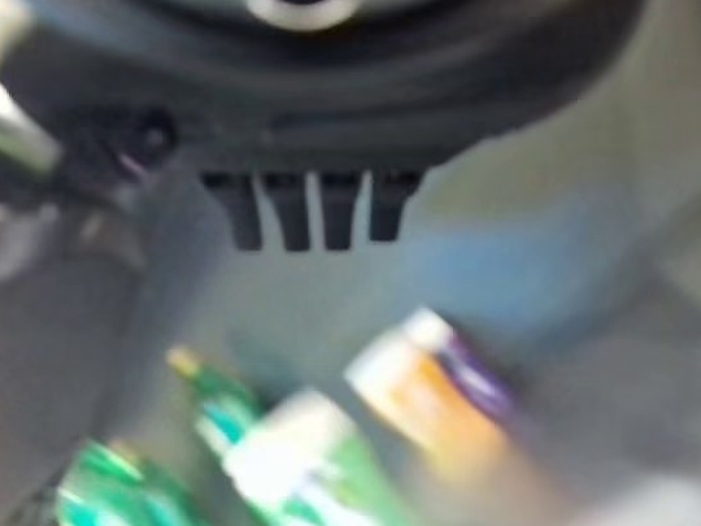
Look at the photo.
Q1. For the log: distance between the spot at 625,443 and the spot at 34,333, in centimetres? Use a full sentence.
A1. The segment joining the spot at 625,443 and the spot at 34,333 has a length of 23.8 centimetres.

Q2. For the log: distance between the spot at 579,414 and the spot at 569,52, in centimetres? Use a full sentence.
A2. The segment joining the spot at 579,414 and the spot at 569,52 has a length of 21.6 centimetres.

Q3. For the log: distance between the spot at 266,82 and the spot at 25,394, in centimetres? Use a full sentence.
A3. The segment joining the spot at 266,82 and the spot at 25,394 has a length of 7.4 centimetres.

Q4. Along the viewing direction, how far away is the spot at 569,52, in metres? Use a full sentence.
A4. The camera is separated from the spot at 569,52 by 0.057 metres.

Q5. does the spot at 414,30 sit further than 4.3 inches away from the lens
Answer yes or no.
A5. no

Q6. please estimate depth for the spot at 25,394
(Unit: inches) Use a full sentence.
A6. The camera sees the spot at 25,394 at a depth of 2.8 inches.

